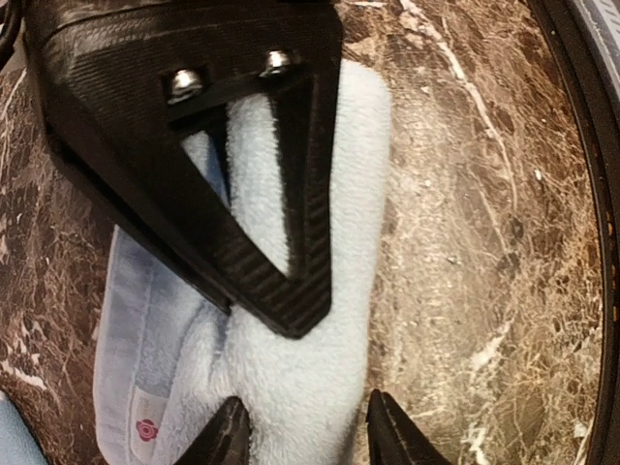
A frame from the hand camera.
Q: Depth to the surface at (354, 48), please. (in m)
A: Roughly 0.144 meters.
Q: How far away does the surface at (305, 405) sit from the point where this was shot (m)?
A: Roughly 0.078 meters.
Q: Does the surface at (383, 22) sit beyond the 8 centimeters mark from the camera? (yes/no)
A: Yes.
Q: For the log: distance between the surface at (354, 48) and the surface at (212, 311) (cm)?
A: Roughly 13.4 centimeters.
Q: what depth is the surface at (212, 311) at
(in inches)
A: Roughly 3.8 inches.
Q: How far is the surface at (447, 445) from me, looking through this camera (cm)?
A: Roughly 12.0 centimeters.
